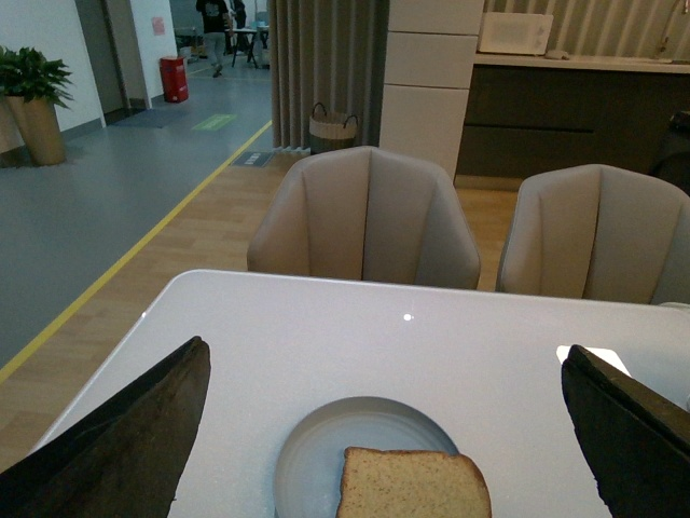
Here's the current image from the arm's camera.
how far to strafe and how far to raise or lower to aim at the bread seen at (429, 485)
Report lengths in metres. right 0.072 m, down 0.311 m
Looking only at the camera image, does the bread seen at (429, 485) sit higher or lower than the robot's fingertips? lower
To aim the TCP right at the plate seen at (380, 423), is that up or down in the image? down
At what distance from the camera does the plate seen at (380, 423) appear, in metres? 0.493 m
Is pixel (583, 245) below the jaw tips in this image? no
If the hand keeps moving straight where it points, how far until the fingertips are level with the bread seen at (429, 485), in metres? 0.168 m
